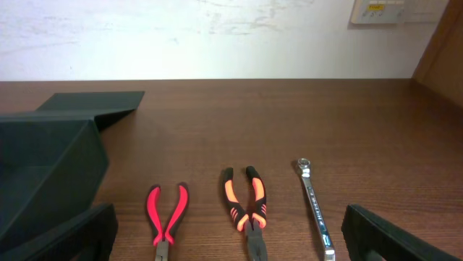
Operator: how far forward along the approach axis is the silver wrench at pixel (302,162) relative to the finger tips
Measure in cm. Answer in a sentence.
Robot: Measured along the approach axis, the fingertips are short of the silver wrench at pixel (302,162) by 22.7 cm.
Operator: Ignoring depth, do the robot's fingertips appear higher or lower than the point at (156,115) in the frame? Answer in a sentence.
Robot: The robot's fingertips are lower in the frame.
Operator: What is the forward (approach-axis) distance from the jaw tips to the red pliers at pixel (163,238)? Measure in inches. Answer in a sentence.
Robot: The forward offset of the red pliers at pixel (163,238) from the gripper's fingertips along the tool axis is 4.2 in.
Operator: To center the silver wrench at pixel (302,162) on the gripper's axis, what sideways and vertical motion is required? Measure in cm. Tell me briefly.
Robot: Move 10.8 cm to the right and 11.8 cm down.
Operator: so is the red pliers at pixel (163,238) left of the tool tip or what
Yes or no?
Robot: yes
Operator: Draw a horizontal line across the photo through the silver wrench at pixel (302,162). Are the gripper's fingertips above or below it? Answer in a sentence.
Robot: In the photo, the gripper's fingertips are below the silver wrench at pixel (302,162).
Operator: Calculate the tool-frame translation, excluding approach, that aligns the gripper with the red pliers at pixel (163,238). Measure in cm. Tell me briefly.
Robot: Shift 7.2 cm to the left and 13.9 cm down.
